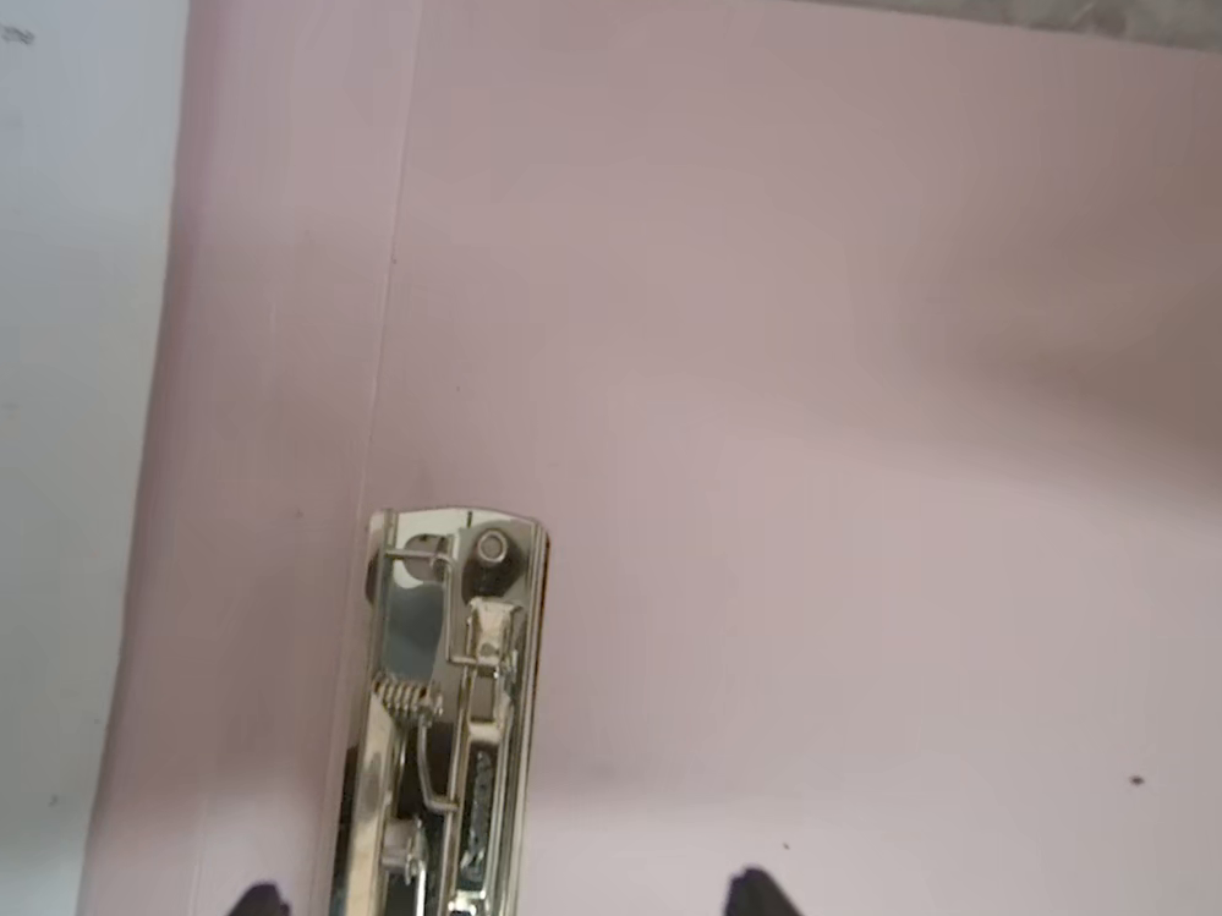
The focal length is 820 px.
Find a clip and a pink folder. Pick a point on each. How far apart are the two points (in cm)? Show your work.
Clip: at (436, 813), depth: about 14.4 cm
Pink folder: at (943, 334), depth: about 17.4 cm
Gap in the image plane: about 13.4 cm
Depth gap = 17.4 - 14.4 = 3.0 cm
Total distance = sqrt(gap in the image plane^2 + depth gap^2) = sqrt(13.4^2 + 3.0^2) = 13.7 cm
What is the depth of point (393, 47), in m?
0.164
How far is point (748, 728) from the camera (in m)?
0.158
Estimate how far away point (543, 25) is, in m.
0.170
